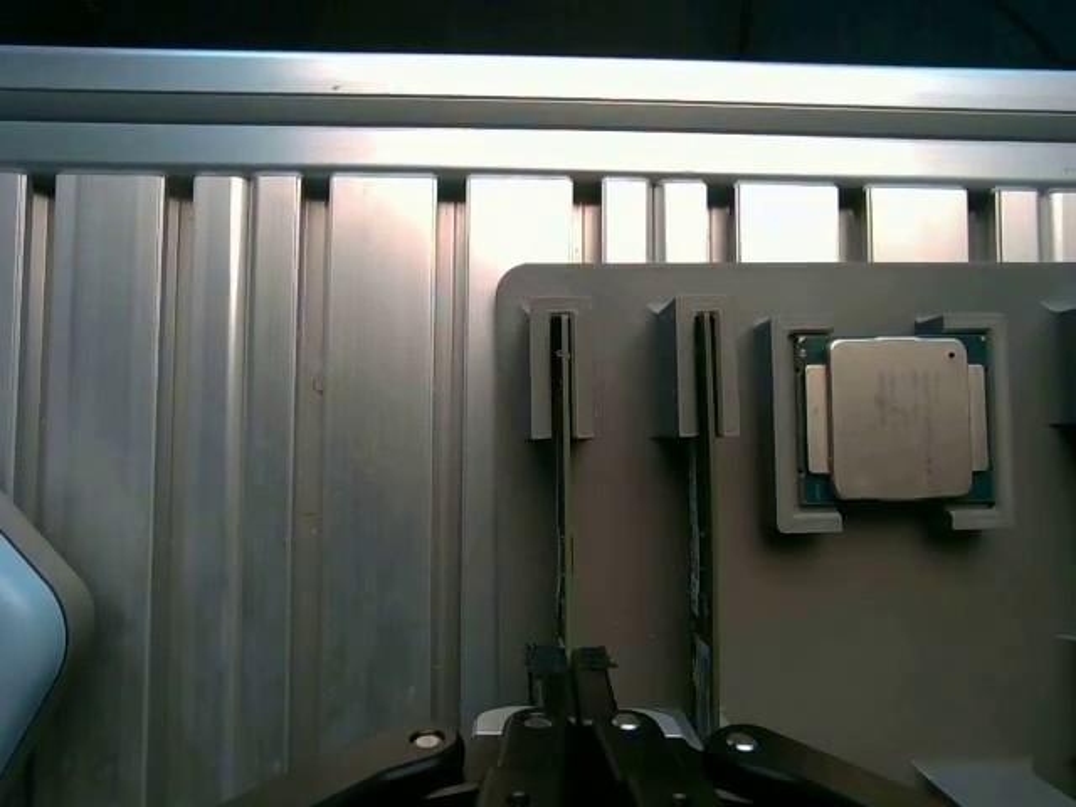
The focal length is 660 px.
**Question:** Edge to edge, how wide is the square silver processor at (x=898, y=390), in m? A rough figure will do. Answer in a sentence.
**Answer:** My estimate is 0.04 m.

